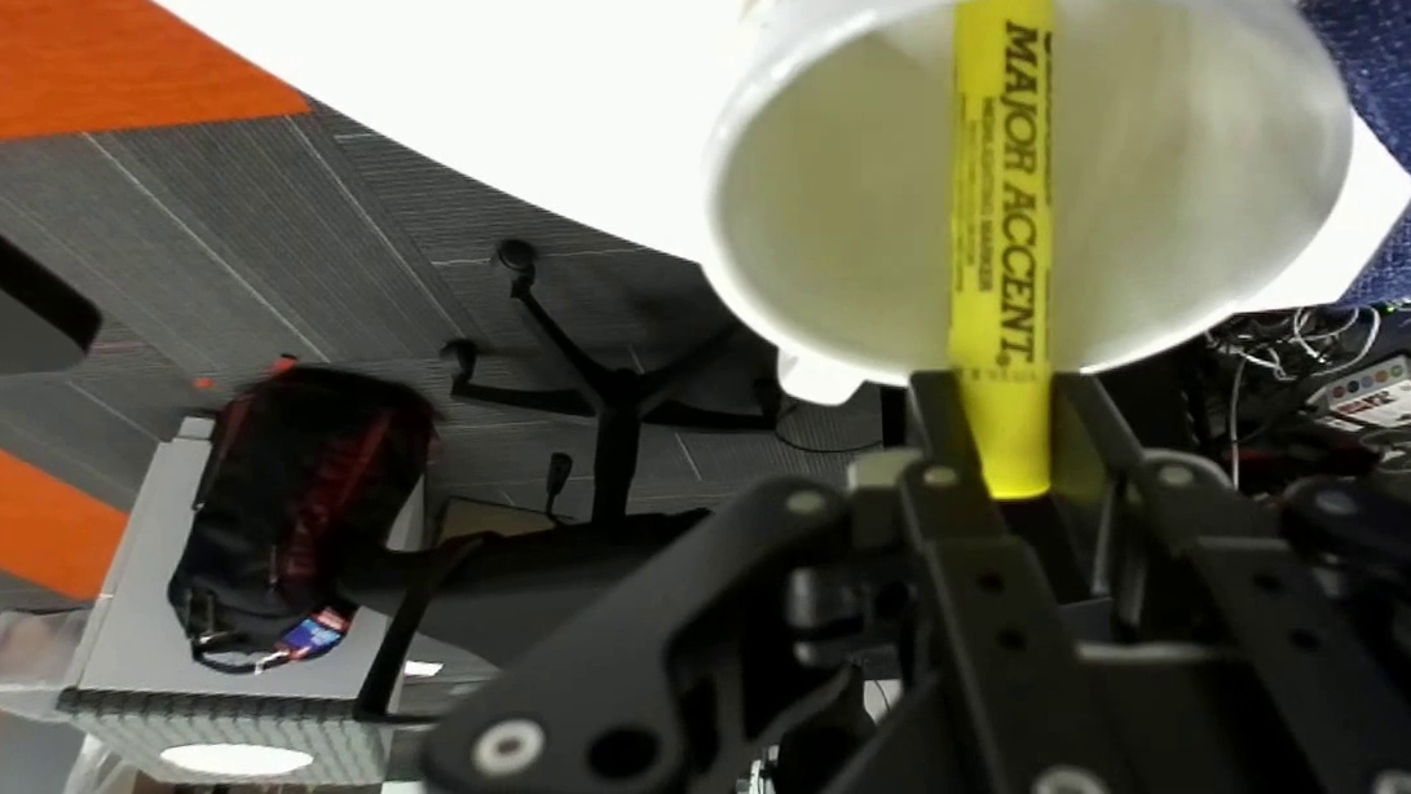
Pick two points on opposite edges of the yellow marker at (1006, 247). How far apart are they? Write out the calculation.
True size ~ 1.7 cm
Edge pixels: (951, 247), (1052, 247)
Size in the image = 1052 - 951 = 101 px
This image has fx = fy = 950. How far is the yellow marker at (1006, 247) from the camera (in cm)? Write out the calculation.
Distance from the camera = focal length * true size / size in the image = 950 * 1.7 / 101 = 16.0 cm
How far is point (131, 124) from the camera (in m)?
1.28
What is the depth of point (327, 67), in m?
0.22
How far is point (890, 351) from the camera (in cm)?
17.1
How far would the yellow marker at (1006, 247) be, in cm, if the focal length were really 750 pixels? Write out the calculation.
Distance from the camera = focal length * true size / size in the image = 750 * 1.7 / 101 = 12.6 cm
